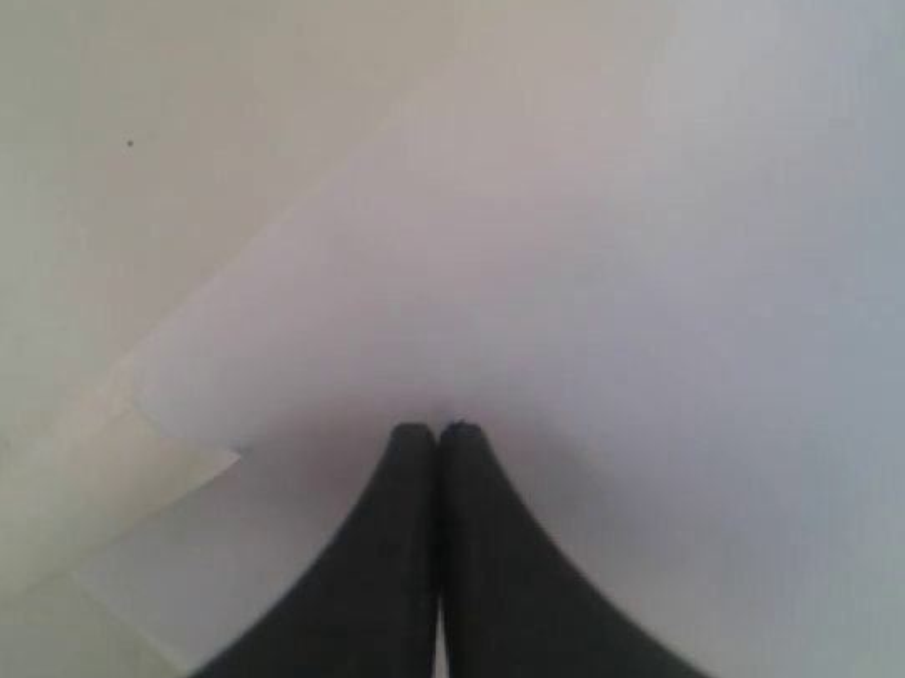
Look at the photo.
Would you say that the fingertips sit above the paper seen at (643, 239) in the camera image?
Nope.

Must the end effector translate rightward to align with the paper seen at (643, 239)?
Yep.

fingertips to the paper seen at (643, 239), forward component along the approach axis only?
2.1 in.

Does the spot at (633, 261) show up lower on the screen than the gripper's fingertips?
Nope.

